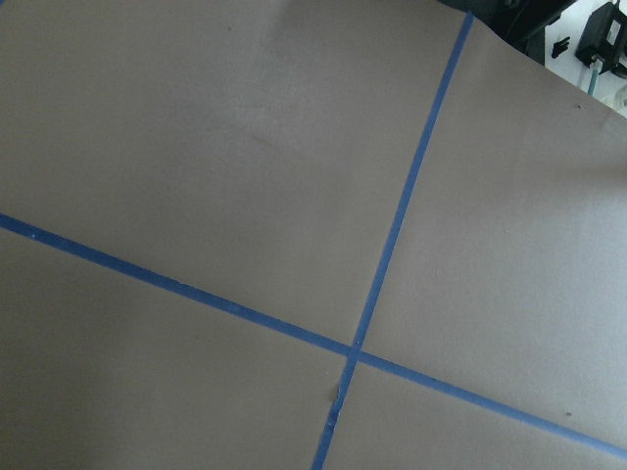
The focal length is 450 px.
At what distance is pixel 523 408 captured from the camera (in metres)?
0.474

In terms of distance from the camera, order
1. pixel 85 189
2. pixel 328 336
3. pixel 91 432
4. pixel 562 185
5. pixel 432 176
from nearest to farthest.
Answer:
pixel 91 432, pixel 85 189, pixel 328 336, pixel 432 176, pixel 562 185

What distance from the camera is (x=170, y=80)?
1.336ft

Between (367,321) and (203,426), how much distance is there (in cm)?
17.2

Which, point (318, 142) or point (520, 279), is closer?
point (318, 142)

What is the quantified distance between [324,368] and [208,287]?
0.129m

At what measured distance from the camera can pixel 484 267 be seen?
0.483 metres

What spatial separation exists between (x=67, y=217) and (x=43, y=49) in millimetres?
145

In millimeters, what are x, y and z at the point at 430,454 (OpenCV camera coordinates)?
(111, 212, 434)

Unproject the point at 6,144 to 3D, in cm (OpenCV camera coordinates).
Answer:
(-24.5, -7.1, 35.9)

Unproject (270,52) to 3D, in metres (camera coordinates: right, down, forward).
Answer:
(-0.043, -0.177, 0.442)

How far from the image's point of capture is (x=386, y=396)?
1.404ft

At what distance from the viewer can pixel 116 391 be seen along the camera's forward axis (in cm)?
35.8

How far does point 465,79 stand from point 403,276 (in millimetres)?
240

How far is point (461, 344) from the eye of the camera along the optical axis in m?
0.461

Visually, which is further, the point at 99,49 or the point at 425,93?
the point at 425,93

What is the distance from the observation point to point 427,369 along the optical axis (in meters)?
0.445

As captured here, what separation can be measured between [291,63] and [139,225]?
214mm

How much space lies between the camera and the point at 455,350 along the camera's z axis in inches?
18.03

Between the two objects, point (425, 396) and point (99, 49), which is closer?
point (99, 49)

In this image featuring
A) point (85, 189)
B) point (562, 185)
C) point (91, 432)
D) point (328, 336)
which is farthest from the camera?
point (562, 185)

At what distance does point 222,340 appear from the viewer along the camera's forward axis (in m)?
0.389

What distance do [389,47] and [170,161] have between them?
0.263 meters
